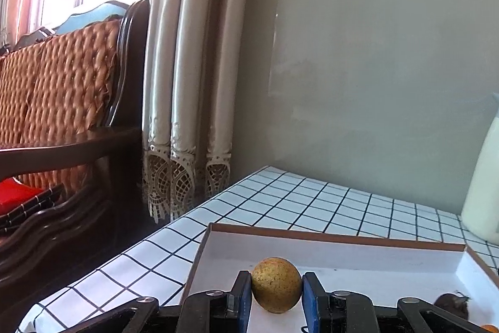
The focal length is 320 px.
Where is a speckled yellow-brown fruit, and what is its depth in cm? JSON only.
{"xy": [276, 284], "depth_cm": 13.5}
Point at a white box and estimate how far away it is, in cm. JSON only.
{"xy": [463, 271], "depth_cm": 35.8}
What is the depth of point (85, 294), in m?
0.265
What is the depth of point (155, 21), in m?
0.557
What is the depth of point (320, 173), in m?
0.681
